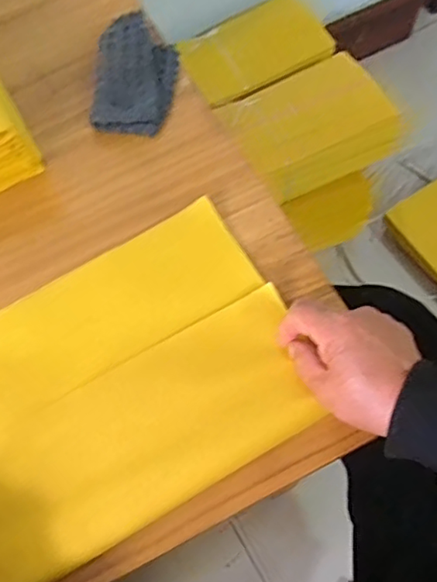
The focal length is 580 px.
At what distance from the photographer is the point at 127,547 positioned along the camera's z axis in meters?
0.384

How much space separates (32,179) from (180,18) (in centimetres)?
89.3

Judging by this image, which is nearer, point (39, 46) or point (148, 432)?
point (148, 432)

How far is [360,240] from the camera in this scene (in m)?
1.025

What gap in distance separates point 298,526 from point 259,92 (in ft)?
1.953

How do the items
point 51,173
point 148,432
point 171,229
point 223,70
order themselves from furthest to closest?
1. point 223,70
2. point 51,173
3. point 171,229
4. point 148,432

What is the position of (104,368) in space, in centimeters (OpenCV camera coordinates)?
(-8.5, 5.9, 43.2)

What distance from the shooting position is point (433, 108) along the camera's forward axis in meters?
1.079

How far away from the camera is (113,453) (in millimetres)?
404

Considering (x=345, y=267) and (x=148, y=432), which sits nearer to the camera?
(x=148, y=432)

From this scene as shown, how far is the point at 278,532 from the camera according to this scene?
79.5 cm

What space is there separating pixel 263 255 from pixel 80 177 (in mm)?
182

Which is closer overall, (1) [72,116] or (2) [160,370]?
(2) [160,370]

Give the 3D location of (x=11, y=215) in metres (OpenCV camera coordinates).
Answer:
(-0.182, -0.064, 0.519)

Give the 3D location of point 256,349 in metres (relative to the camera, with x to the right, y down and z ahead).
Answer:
(0.029, 0.044, 0.430)

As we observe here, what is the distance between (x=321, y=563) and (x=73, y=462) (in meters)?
0.517

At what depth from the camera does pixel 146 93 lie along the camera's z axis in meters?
0.532

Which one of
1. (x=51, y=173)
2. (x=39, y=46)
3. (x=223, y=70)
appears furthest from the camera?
(x=223, y=70)

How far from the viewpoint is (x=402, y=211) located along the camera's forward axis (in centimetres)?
96.7

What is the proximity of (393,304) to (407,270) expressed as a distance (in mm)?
485

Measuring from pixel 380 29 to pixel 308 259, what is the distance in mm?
879

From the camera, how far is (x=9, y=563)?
14.16 inches

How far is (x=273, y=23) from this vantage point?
862 millimetres
